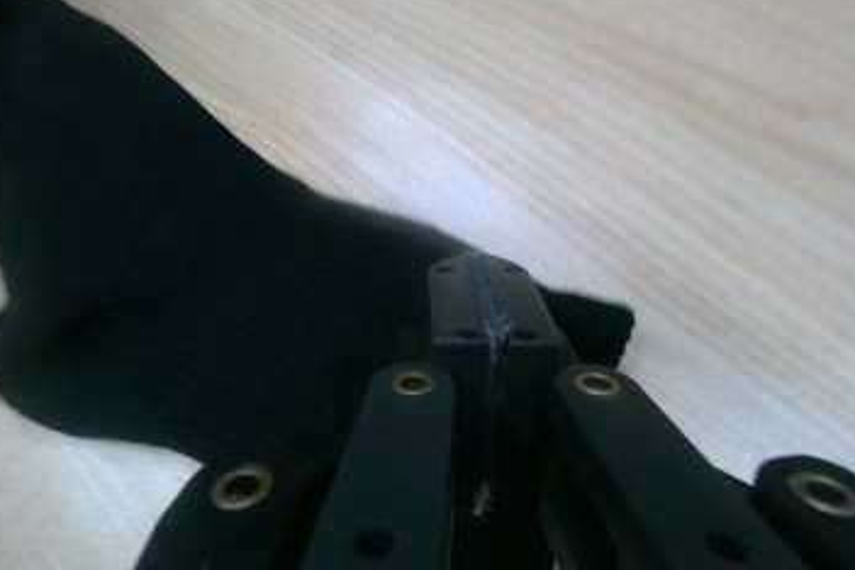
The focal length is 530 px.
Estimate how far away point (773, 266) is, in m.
0.14
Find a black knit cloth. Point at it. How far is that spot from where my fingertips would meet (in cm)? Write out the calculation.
Where the fingertips would meet: at (462, 308), depth ~ 11.2 cm
Black knit cloth: at (218, 293), depth ~ 12.7 cm
Ahead = object depth - fingertip depth = 12.7 - 11.2 = 1.5 cm
Right of the fingertips ~ -5.8 cm
Down from the fingertips ~ -0.3 cm
Total distance = sqrt(ahead**2 + right**2 + down**2) = sqrt(1.5**2 + (-5.8)**2 + (-0.3)**2) = 6.0 cm
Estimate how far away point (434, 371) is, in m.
0.08
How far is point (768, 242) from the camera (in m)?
0.14
